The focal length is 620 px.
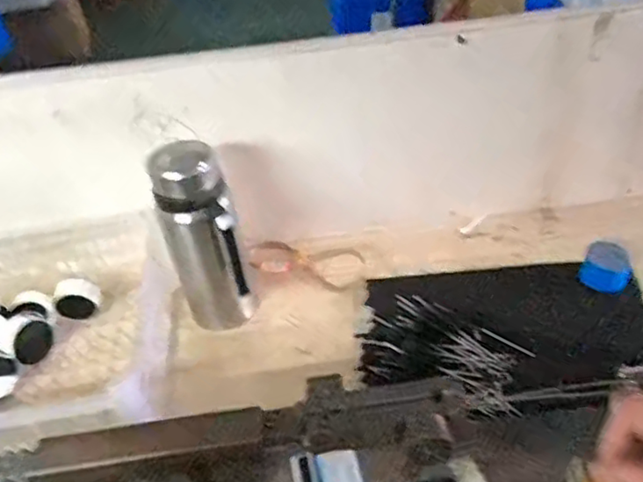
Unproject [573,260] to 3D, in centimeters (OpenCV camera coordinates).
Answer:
(30.9, 2.4, 74.6)

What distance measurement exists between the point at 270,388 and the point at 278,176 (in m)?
0.27

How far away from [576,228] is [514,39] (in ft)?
0.85

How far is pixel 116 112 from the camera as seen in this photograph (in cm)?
67.9

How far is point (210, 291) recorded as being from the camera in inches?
27.60

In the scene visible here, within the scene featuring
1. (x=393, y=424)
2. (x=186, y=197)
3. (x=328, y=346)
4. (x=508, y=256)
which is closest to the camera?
(x=393, y=424)

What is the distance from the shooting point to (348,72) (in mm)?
706

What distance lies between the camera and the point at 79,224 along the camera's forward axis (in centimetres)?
76.0

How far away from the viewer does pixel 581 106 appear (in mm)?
727

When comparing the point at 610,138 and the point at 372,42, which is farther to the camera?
the point at 610,138

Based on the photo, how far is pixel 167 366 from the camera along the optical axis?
27.33 inches

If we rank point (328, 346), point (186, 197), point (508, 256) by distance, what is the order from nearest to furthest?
point (186, 197) < point (328, 346) < point (508, 256)

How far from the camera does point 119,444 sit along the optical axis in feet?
1.45

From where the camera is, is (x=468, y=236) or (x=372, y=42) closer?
(x=372, y=42)

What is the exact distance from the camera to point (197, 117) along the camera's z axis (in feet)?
2.34

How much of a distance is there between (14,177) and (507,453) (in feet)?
1.97

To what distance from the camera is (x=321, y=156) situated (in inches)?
30.74

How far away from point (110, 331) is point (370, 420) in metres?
0.43

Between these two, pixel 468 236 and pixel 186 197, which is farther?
pixel 468 236

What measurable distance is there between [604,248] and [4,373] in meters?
0.67

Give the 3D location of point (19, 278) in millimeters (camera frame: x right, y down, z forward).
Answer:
(-371, 47, 786)

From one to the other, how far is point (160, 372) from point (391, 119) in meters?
0.40

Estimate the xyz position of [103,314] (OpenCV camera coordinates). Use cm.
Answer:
(-26.6, 9.0, 77.4)
